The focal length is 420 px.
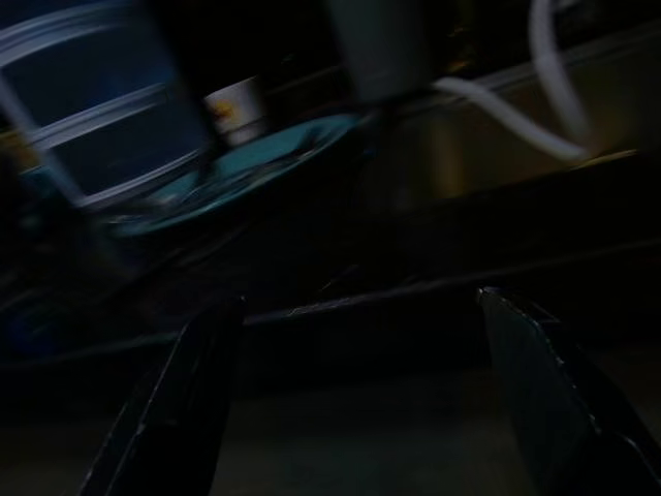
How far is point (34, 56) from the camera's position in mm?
513

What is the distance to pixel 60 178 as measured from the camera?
1.919ft

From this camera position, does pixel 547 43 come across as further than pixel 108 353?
Yes

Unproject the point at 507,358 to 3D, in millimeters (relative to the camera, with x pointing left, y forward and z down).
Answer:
(-40, 93, 26)

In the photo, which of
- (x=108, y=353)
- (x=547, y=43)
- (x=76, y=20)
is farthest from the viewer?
(x=76, y=20)

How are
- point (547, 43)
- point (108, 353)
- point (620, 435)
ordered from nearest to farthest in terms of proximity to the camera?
point (620, 435) < point (108, 353) < point (547, 43)

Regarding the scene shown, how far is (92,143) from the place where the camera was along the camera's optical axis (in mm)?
566

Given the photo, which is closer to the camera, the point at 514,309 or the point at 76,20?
the point at 514,309

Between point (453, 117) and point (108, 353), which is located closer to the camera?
point (108, 353)

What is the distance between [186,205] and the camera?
0.335 meters

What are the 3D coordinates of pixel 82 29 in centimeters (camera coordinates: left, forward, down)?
(30.3, 50.8, -26.0)

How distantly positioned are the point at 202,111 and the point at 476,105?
0.407m

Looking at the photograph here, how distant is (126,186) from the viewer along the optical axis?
589mm

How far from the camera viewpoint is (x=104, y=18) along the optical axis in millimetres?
520

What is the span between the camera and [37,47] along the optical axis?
1.645ft

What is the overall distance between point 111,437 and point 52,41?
0.596 meters

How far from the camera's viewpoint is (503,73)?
54.3cm

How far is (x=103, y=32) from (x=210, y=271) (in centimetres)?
45.3

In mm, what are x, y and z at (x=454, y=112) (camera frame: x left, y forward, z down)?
(-165, 546, -171)

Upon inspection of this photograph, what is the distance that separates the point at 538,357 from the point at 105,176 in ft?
2.085

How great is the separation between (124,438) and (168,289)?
0.613 ft

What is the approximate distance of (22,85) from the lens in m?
0.529
